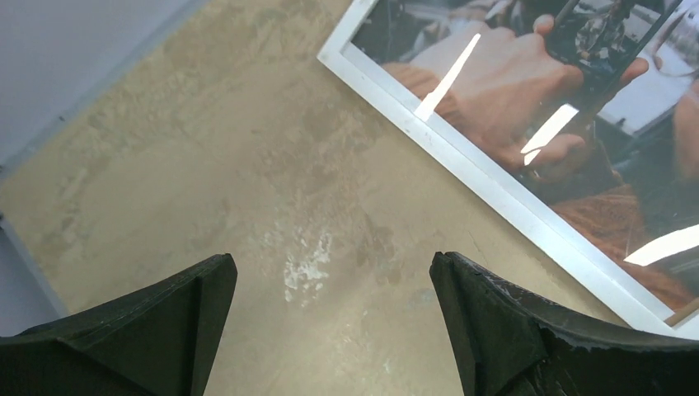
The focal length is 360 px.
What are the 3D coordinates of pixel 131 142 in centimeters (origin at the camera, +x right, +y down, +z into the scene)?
(-26.5, -7.0, 41.6)

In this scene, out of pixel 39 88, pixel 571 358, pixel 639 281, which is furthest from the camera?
pixel 39 88

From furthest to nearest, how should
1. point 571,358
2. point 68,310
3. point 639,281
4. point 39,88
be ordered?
point 39,88
point 68,310
point 639,281
point 571,358

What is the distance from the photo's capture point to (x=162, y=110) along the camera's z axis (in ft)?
1.381

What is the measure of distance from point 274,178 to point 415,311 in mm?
199

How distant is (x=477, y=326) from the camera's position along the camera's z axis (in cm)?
10.9

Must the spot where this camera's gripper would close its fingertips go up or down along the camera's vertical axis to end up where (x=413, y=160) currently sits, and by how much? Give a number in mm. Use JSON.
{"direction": "up", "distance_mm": 68}

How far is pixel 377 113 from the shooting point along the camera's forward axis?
38.7 cm

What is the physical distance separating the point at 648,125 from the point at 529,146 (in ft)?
0.368

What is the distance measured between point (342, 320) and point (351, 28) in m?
0.322

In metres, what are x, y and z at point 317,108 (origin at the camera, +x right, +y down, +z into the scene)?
(-0.042, -0.104, 0.397)

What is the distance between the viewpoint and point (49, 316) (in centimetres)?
38.1

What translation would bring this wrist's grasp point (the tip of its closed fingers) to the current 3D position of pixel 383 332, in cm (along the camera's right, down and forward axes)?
(3.5, 9.9, 18.9)

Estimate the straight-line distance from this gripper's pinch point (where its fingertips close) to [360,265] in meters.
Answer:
0.209

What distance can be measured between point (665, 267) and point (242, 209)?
40.8 cm

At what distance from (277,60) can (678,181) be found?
431mm

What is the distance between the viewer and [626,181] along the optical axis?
1.095 feet

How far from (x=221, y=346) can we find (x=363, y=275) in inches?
6.24

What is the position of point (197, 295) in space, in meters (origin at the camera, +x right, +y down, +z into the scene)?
(-0.050, 0.030, 0.113)

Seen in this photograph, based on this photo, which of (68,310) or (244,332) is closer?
(244,332)

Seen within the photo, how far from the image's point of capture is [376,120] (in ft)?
1.266

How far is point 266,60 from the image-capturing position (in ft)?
1.377

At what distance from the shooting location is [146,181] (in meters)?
0.403

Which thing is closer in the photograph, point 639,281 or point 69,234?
point 639,281

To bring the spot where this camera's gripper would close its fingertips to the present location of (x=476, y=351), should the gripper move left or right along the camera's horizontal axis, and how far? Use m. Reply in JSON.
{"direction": "right", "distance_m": 0.046}

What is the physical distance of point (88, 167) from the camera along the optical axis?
41.6 cm

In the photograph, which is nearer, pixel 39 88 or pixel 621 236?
pixel 621 236
